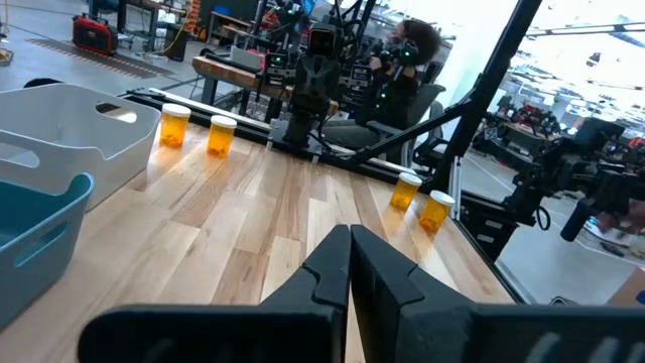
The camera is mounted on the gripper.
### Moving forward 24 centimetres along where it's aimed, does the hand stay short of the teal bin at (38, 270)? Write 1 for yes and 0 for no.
0

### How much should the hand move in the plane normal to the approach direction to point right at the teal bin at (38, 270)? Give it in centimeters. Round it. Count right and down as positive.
[-22, 8]

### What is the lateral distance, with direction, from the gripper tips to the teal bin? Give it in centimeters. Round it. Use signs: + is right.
-22

